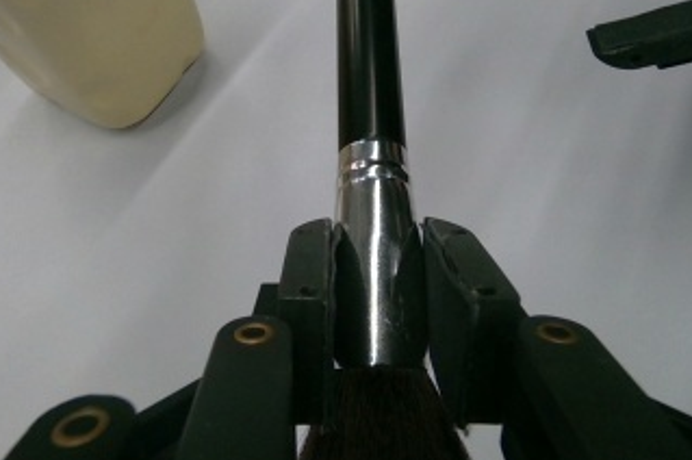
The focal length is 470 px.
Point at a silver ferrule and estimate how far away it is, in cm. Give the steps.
Position in the image: (382, 335)
Edge pixels: (381, 142), (381, 363)
Apparent size = 363 − 142 = 221 px
Actual size ≈ 4.1 cm
Depth = focal length × actual size / apparent size = 470 × 4.1 / 221 = 8.7 cm
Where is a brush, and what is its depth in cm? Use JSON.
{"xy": [385, 445], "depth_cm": 7.0}
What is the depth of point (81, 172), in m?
0.24
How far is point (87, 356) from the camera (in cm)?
20.7
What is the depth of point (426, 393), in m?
0.08
